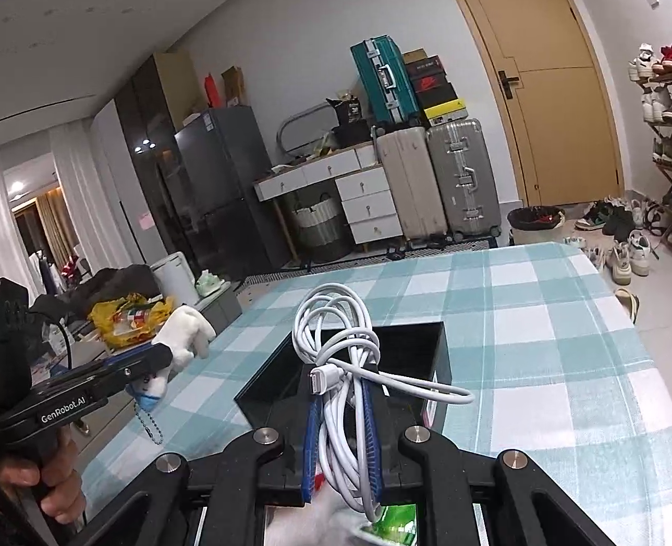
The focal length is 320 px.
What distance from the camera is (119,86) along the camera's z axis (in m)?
2.363

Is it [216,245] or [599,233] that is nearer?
[599,233]

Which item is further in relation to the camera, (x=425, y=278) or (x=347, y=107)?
(x=347, y=107)

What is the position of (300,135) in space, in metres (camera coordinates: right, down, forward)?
(-0.278, -1.087, 2.360)

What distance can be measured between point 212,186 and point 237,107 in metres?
0.702

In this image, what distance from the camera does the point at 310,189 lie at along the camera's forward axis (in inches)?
96.14

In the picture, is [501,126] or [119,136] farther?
[119,136]

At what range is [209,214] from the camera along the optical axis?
2.540 metres

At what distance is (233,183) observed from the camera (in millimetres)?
2304

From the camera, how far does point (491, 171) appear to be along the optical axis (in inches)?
64.93

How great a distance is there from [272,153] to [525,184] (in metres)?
2.047

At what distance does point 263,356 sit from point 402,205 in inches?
65.79

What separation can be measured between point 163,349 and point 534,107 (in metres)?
2.478

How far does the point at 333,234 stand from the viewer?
2.270 meters

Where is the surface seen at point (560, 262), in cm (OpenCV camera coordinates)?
(37.5, -2.4, 44.1)

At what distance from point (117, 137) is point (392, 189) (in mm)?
2844

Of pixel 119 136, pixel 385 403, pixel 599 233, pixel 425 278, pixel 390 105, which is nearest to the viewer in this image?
pixel 385 403

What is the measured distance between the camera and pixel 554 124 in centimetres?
170.6

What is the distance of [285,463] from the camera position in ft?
0.226

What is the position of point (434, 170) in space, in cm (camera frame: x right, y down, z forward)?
(59.1, -63.0, 181.5)

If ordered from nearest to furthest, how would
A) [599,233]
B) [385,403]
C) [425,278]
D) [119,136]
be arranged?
[385,403] → [425,278] → [599,233] → [119,136]

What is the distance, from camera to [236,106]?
2.313 metres

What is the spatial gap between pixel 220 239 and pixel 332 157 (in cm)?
123.4
